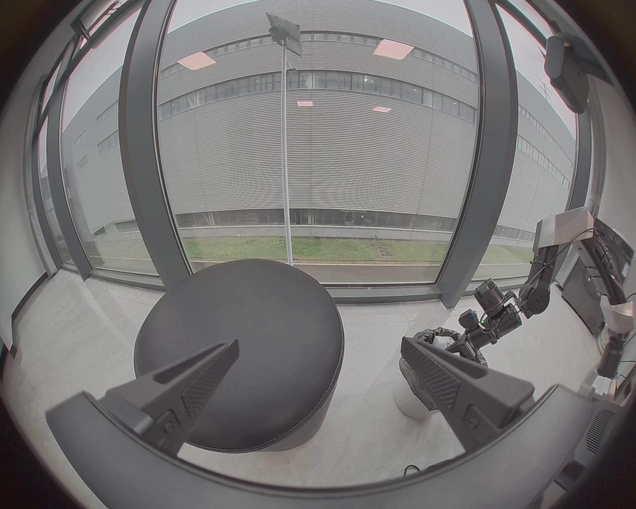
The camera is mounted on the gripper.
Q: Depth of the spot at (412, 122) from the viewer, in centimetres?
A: 49.1 centimetres
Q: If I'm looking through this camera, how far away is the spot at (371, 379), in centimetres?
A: 51.2 centimetres
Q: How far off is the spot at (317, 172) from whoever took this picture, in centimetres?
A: 60.1 centimetres
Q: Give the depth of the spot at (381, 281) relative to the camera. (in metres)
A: 0.872 metres
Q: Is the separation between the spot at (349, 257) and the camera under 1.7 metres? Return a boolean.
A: true
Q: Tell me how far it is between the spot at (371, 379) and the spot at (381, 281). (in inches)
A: 19.3 inches
